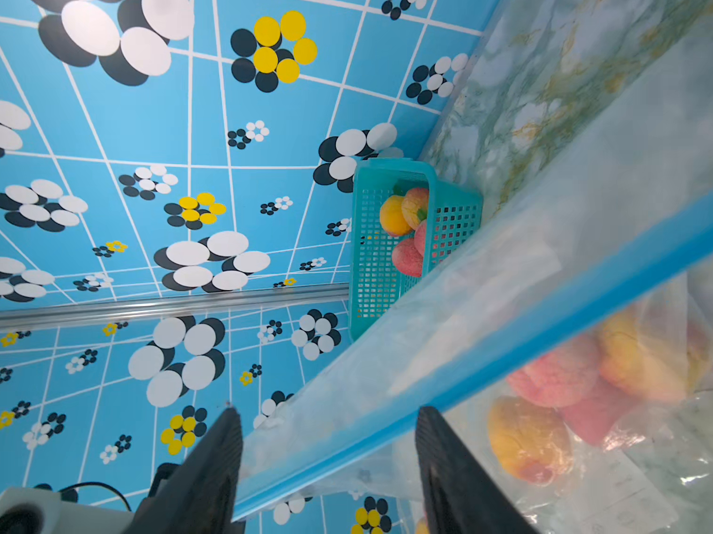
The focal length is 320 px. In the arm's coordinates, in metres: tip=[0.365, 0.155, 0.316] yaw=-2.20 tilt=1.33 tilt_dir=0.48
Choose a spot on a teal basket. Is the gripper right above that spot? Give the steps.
Teal basket: pixel (453, 213)
Where the gripper would land: right of the picture
Gap right in the picture: about -0.265 m
Gap up in the picture: about 0.088 m
Picture right, in the arm's axes = (cos(yaw), sin(yaw)) = (cos(-2.20), sin(-2.20)) = (-0.589, -0.808)
Picture up, in the arm's axes = (-sin(yaw), cos(yaw)) = (0.808, -0.589)
Move = gap right * picture right + gap up * picture up = -0.265 * (-0.589, -0.808) + 0.088 * (0.808, -0.589) = (0.227, 0.162) m
Goal = tip + move = (0.365, 0.155) + (0.227, 0.162) = (0.592, 0.317) m
Length of the move = sqrt(0.227^2 + 0.162^2) = 0.279 m
Lined up (within 0.02 m)? 0.279 >= 0.02, so no
